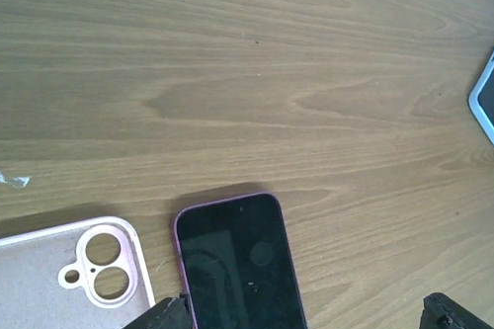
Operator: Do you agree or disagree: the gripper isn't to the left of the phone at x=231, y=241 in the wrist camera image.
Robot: agree
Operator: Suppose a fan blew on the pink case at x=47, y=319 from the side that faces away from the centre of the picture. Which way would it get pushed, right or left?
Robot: right
